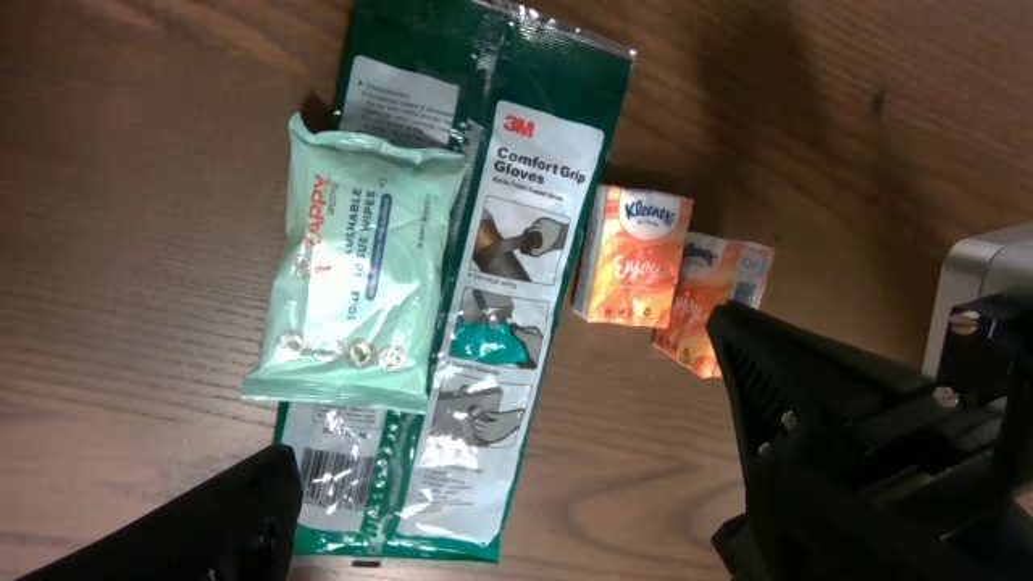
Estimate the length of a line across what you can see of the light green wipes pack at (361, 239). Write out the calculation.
Real size ≈ 12.4 cm
Edges: (334, 402), (379, 140)
Size in the image = √((379 - 334)² + (402 - 140)²) = 266 px
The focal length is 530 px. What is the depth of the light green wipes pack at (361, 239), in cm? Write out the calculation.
Distance = focal length × real size / size in the image = 530 × 12.4 / 266 = 24.7 cm
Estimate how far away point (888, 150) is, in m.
0.345
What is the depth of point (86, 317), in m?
0.237
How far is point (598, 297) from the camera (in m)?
0.275
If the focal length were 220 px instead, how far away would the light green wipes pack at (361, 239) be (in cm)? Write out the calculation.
Distance = focal length × real size / size in the image = 220 × 12.4 / 266 = 10.3 cm
